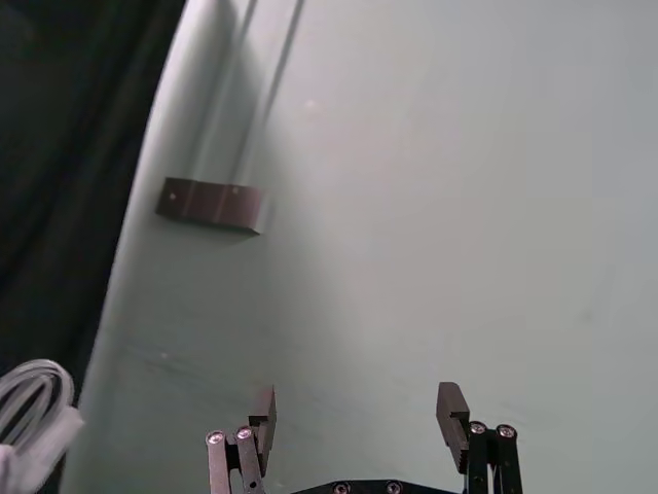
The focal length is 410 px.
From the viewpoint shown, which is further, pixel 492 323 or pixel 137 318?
pixel 137 318

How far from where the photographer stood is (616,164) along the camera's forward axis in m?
0.638

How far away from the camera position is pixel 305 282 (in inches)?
30.50

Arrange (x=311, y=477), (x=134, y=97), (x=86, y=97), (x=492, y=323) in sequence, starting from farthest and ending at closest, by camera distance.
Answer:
1. (x=134, y=97)
2. (x=86, y=97)
3. (x=311, y=477)
4. (x=492, y=323)

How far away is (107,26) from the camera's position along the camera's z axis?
2.793ft

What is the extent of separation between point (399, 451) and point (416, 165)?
1.624 ft

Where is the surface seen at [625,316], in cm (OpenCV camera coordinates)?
(43.6, 10.0, 58.7)

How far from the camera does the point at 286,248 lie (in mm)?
805

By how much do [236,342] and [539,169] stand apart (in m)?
0.633

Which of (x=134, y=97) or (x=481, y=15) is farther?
(x=134, y=97)

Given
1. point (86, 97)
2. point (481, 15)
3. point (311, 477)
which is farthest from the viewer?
point (86, 97)

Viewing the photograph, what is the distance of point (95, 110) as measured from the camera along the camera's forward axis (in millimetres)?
849

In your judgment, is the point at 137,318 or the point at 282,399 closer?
the point at 282,399

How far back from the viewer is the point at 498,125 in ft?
2.347

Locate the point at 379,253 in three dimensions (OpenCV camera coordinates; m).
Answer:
(0.094, 0.010, 0.738)

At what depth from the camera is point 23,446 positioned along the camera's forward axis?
242 mm

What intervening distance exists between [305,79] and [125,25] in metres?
0.414

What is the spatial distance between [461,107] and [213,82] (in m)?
0.576

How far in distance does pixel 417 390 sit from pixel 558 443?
0.688ft

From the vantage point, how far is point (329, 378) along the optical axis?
718 mm

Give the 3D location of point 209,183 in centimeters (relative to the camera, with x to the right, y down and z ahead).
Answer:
(-25.2, -13.6, 85.8)

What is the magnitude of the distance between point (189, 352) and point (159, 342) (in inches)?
3.25

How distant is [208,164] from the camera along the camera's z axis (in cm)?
91.6
